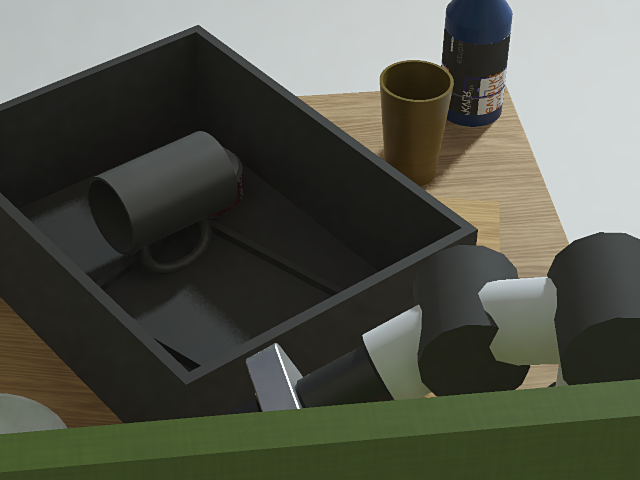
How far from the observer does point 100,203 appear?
4.853 feet

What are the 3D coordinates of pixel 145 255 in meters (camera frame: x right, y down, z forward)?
(-0.157, 0.014, 1.466)

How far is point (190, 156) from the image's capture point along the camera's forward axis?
1.458 meters

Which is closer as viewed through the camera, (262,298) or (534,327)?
(534,327)

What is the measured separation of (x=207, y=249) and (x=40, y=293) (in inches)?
7.50

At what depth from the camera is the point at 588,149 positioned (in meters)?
2.875

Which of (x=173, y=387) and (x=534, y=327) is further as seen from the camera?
(x=173, y=387)

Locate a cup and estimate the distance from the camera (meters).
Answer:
(414,116), 1.542 meters

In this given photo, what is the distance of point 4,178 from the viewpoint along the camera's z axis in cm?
153.1

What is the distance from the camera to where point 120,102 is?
1.577m

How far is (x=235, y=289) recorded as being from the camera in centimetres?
147.6

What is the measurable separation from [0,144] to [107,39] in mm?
1638

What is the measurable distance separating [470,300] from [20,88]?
2.011m

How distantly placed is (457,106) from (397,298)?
0.388 metres

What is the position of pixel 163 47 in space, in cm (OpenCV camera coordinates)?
(-15.1, -18.6, 157.6)

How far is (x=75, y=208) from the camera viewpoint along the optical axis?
1565 mm

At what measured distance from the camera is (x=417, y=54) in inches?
121.93

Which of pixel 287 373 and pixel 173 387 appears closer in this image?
pixel 287 373
